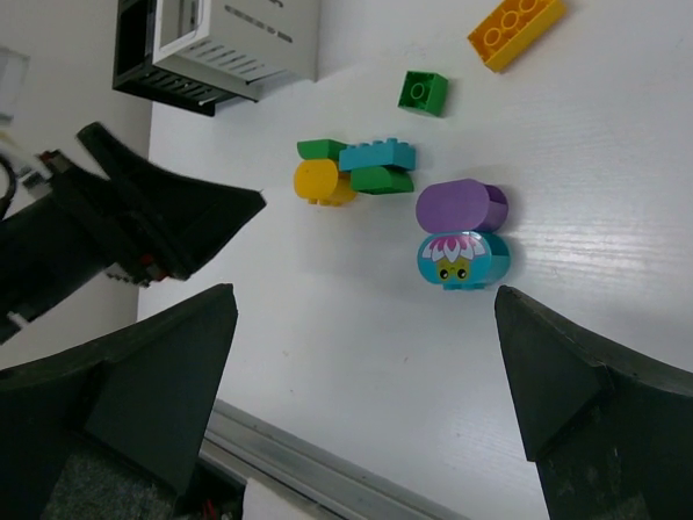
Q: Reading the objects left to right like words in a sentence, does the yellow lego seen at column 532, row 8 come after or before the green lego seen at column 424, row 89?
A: after
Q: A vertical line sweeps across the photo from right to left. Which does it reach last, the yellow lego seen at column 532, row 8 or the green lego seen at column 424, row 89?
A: the green lego
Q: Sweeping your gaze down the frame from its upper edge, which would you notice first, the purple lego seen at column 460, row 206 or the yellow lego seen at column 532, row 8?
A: the yellow lego
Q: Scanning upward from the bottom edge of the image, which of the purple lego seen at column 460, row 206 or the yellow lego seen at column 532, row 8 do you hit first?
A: the purple lego
